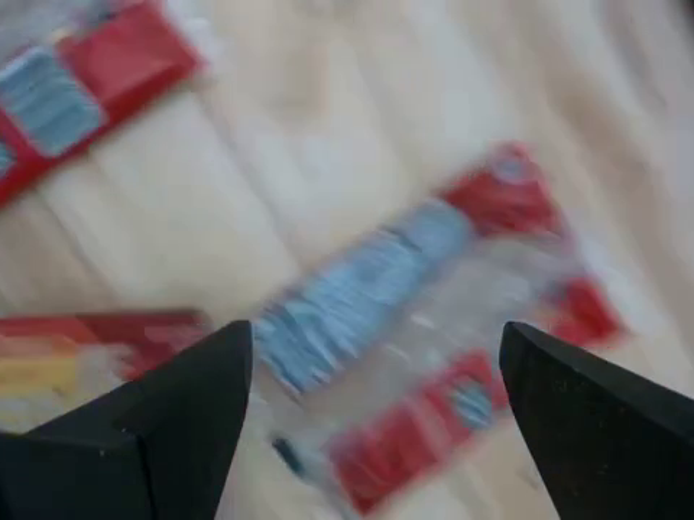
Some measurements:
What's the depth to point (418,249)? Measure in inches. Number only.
8.4
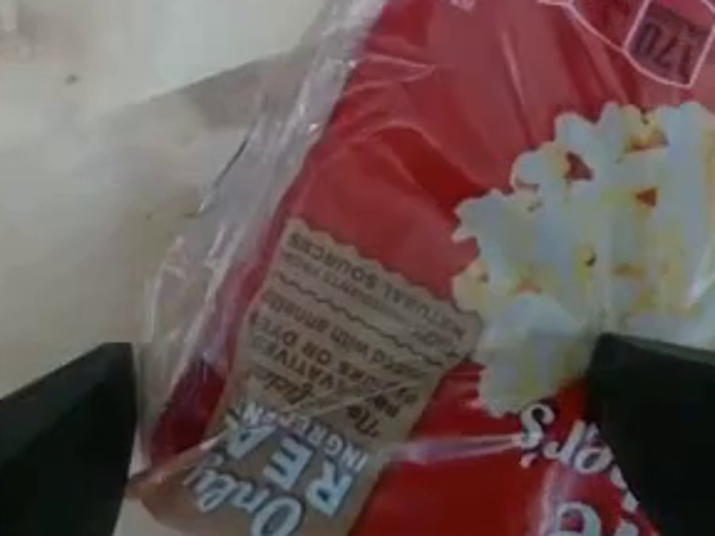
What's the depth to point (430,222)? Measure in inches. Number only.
4.1
